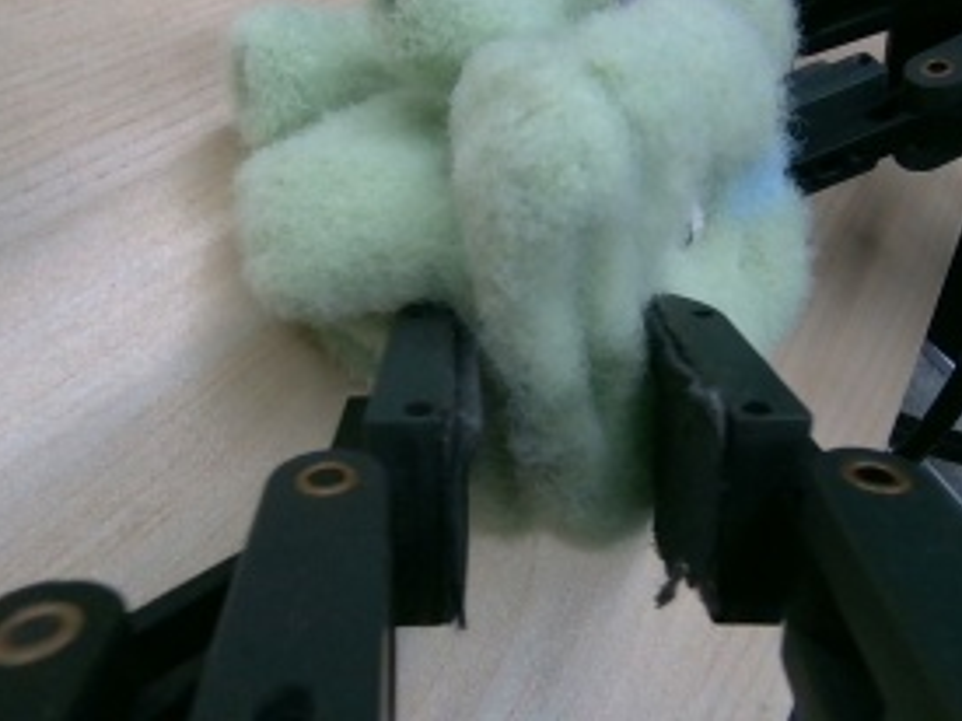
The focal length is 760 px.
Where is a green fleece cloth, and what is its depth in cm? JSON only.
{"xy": [515, 124], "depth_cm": 7.9}
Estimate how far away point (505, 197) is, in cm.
8.0
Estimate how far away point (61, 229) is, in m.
0.10
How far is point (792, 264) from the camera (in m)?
0.11
